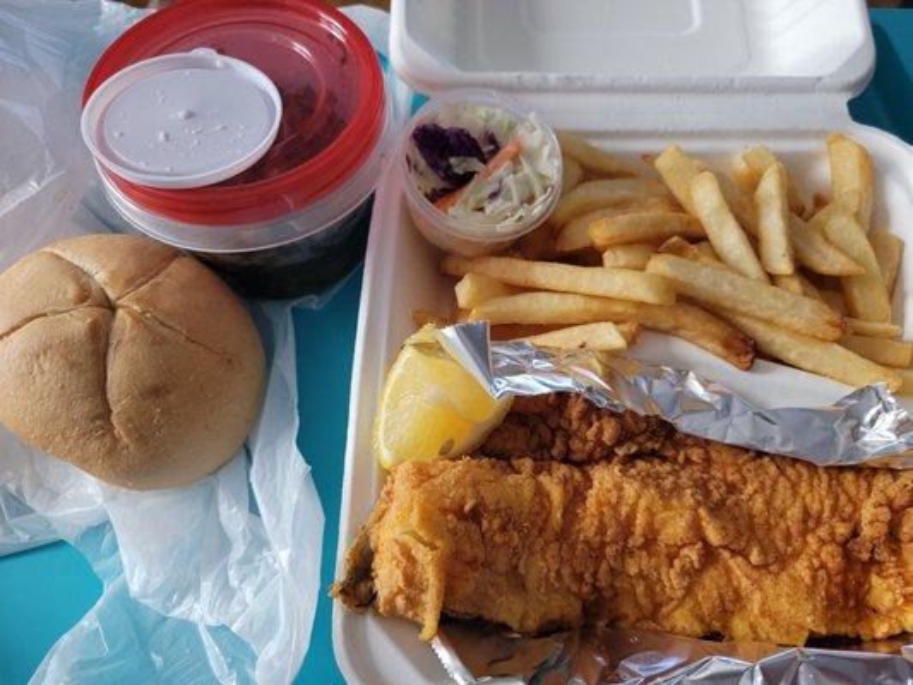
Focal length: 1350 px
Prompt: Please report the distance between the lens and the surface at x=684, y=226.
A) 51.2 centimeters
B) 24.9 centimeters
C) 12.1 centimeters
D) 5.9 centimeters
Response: A

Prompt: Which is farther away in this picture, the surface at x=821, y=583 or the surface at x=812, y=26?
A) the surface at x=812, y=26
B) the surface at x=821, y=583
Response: A

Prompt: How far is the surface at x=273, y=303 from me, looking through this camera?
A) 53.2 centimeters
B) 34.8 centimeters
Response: A

